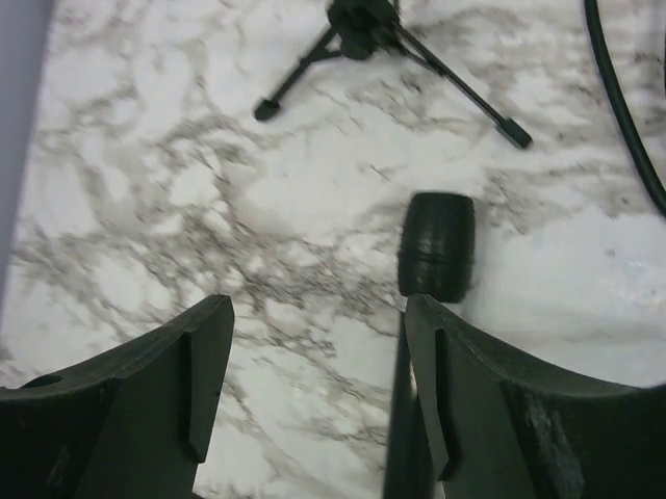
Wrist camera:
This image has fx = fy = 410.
Query: hmm, the tripod stand at <366, 25>... left of my hand or right?
Result: Right.
Query: Suppose you drive the end effector forward by 3 inches. Would you still come up short of the tripod stand at <366, 25>?
Result: Yes.
